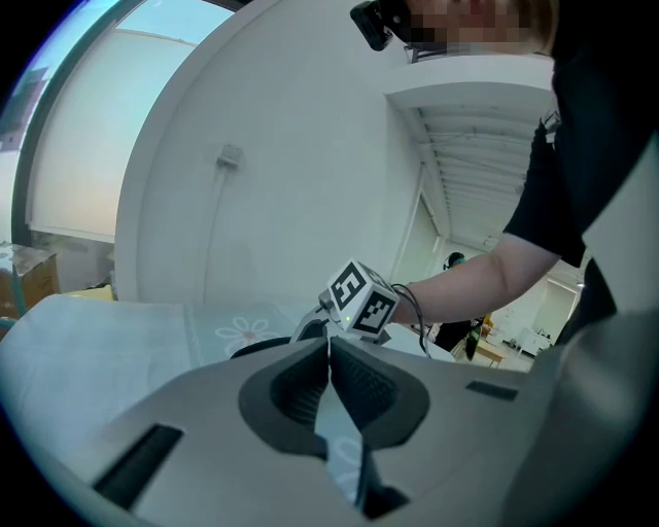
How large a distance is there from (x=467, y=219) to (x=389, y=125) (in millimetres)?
3036

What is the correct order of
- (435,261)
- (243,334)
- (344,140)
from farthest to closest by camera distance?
(435,261) > (344,140) > (243,334)

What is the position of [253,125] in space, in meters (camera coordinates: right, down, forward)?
(-0.305, -0.561, 0.474)

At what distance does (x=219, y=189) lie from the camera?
0.49 m

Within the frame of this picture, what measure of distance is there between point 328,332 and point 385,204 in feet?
4.46

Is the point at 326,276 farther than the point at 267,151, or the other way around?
the point at 326,276

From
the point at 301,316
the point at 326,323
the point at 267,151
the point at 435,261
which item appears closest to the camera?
the point at 326,323

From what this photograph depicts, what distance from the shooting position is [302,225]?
2.629ft

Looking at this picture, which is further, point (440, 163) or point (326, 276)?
point (440, 163)

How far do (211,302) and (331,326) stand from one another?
64.6cm

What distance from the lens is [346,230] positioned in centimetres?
105.0

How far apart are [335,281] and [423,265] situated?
12.803ft

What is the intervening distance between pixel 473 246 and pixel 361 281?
5.05m

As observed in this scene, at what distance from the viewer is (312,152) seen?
696 millimetres

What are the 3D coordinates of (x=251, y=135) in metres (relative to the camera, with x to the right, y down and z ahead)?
(-0.312, -0.517, 0.490)

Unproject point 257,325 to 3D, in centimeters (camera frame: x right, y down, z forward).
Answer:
(-19.0, 17.1, 38.0)

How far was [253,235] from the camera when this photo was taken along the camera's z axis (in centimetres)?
64.6

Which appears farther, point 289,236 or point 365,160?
point 365,160

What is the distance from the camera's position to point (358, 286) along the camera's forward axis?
0.18m

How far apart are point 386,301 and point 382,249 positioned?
143.0 cm

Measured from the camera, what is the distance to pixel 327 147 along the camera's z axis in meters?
0.74

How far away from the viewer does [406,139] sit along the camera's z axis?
125.2 cm

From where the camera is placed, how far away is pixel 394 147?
116.0 centimetres
